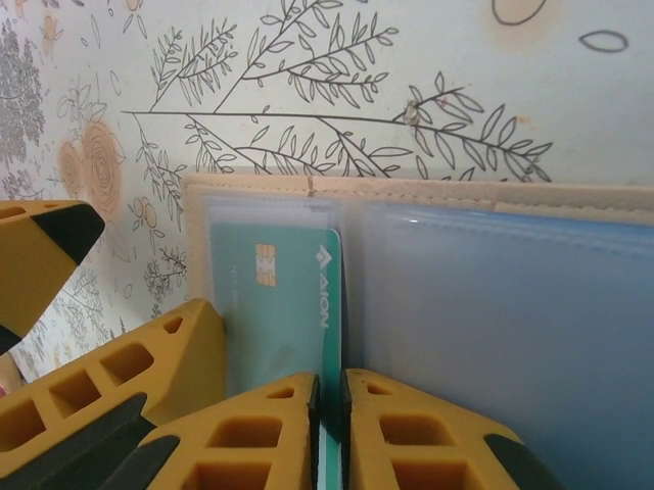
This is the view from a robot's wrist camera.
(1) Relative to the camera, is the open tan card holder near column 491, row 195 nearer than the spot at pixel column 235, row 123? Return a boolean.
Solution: true
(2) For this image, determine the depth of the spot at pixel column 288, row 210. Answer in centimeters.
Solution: 10.4 cm
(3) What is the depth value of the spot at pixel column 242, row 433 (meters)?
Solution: 0.073 m
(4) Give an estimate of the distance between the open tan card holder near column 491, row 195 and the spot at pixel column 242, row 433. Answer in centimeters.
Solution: 6.2 cm
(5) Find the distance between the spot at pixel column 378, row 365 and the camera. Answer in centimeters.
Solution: 9.5 cm
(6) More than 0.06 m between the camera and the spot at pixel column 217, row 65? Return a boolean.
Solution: true
